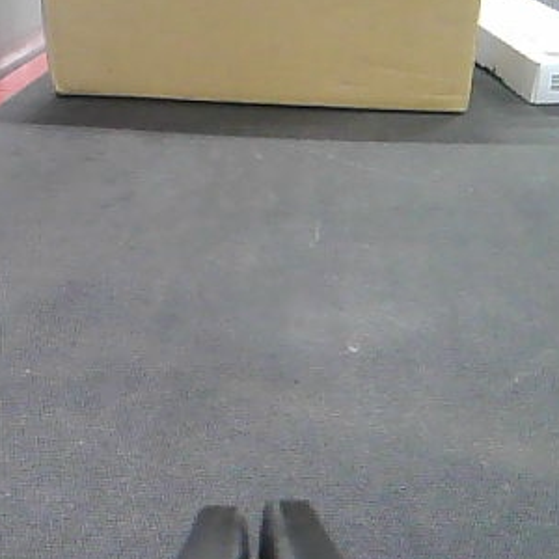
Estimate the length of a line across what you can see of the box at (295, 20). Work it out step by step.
Real span ≈ 44.9 cm
Edges: (45, 20), (476, 20)
Span in pixels = 476 - 45 = 431 px
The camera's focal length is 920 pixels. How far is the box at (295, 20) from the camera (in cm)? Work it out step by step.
Depth = focal length × real span / span in pixels = 920 × 44.9 / 431 = 95.8 cm
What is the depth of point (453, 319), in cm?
54.6
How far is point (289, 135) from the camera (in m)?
0.910
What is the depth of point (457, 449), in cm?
42.3
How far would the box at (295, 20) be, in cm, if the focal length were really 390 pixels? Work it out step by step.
Depth = focal length × real span / span in pixels = 390 × 44.9 / 431 = 40.6 cm
